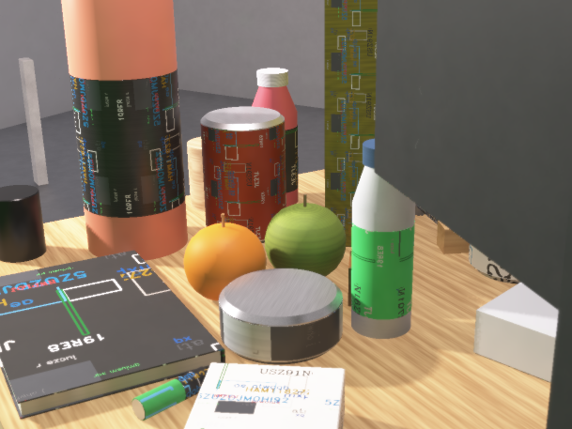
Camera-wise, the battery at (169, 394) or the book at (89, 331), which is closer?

The battery.

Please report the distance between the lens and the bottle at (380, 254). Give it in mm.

559mm.

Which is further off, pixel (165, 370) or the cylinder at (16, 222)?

The cylinder at (16, 222).

